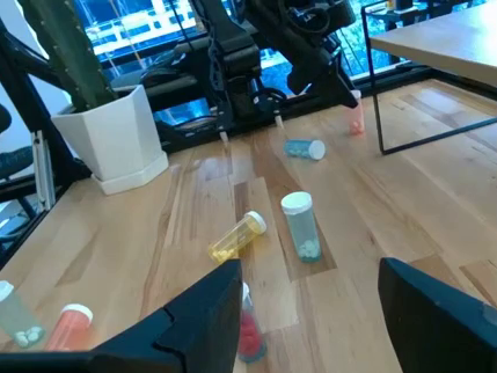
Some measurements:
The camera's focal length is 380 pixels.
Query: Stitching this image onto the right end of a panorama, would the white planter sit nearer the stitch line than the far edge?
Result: Yes.
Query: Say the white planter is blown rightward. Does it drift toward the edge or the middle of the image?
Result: The middle.
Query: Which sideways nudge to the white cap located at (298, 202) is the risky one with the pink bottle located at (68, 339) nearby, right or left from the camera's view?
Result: Left.
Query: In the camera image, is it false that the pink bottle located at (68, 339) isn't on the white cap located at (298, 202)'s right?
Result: No.
